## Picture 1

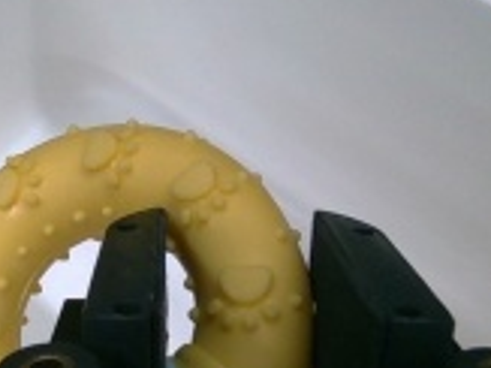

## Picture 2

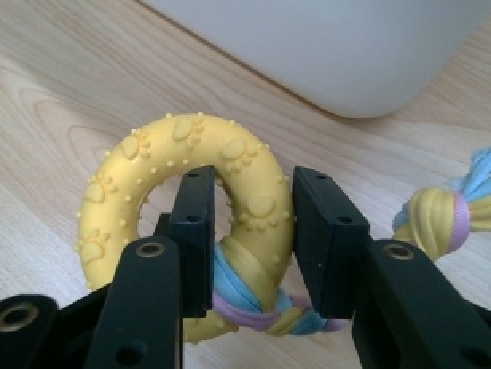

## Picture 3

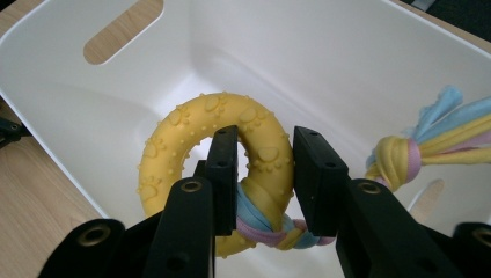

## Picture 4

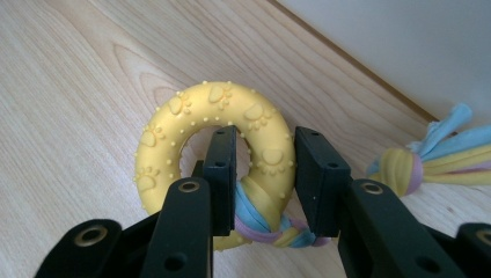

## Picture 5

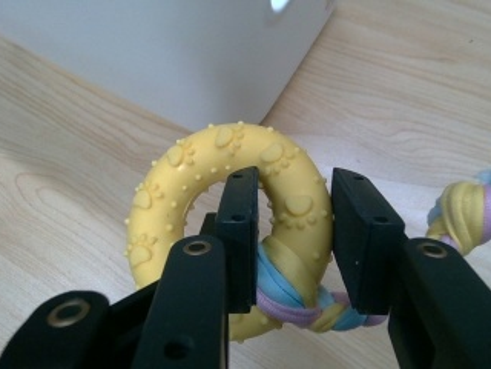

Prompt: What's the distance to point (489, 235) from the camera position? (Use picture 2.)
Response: 16.5 cm

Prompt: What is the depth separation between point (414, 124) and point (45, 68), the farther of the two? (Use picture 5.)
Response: 5.7 cm

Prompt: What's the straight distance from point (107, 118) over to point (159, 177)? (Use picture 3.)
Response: 17.1 cm

